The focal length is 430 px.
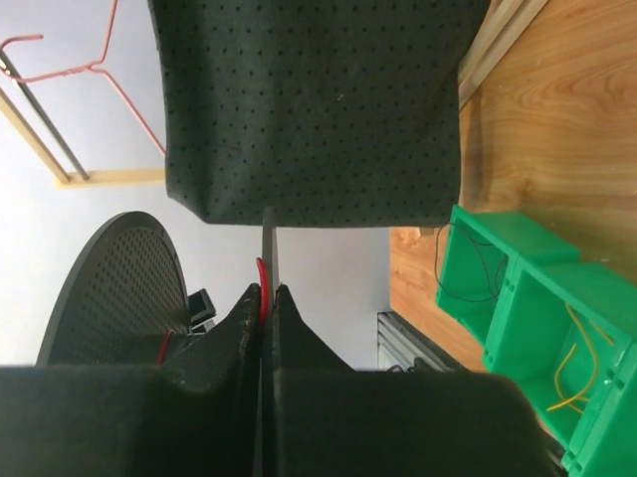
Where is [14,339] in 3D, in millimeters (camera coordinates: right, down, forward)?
(-633, 210, 838)

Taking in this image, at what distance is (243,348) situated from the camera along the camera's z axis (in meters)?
0.087

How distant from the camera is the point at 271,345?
0.091m

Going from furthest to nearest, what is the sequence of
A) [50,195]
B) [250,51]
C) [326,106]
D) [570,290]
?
[50,195] → [326,106] → [250,51] → [570,290]

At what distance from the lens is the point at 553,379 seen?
47.0cm

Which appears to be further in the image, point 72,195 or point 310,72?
point 72,195

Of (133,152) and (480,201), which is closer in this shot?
(480,201)

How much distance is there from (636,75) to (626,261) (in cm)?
15.7

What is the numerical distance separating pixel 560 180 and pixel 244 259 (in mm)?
631

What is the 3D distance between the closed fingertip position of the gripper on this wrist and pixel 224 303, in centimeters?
81.3

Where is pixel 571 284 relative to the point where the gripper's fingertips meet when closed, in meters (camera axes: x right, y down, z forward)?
(0.225, 0.019, 0.218)

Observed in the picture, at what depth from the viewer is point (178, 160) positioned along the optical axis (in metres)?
0.483

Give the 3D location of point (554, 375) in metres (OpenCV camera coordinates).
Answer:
(0.249, 0.145, 0.471)

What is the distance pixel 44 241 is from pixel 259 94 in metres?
0.632

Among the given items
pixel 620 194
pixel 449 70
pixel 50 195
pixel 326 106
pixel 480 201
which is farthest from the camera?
pixel 50 195

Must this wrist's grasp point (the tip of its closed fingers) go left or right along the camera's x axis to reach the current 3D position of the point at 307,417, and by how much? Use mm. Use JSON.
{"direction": "right", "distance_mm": 17}

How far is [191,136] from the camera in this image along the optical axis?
1.567 feet

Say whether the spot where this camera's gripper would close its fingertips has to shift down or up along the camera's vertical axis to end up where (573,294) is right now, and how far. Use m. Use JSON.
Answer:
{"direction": "down", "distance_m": 0.026}

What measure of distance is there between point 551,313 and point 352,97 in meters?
0.303

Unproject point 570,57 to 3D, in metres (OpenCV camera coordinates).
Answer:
(0.245, -0.178, 0.432)

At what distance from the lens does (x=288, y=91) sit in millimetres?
456

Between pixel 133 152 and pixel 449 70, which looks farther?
pixel 133 152

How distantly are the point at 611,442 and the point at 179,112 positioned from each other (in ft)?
1.600

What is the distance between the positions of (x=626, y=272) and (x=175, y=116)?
0.460m

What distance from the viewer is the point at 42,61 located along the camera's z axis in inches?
30.73

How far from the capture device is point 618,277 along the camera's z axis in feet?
1.292

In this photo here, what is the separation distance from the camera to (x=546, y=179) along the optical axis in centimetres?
47.4
